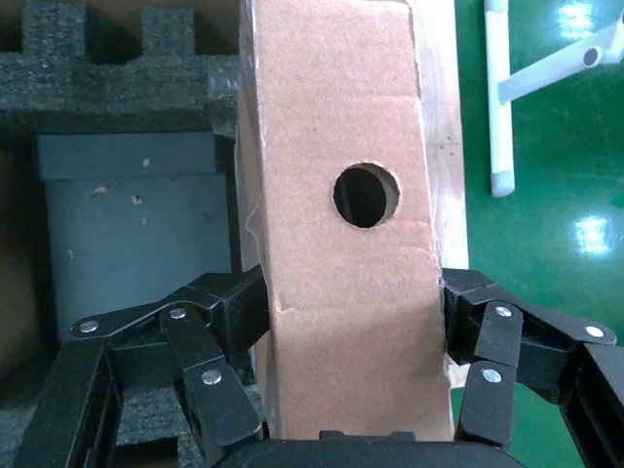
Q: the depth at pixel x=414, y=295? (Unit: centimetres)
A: 12.4 centimetres
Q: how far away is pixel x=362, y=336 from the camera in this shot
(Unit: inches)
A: 4.8 inches
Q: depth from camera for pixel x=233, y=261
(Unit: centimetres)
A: 43.6 centimetres
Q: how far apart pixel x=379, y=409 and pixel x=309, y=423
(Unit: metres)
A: 0.020 metres
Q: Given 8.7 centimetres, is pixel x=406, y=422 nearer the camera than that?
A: No
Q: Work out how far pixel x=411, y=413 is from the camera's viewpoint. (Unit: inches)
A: 4.8 inches
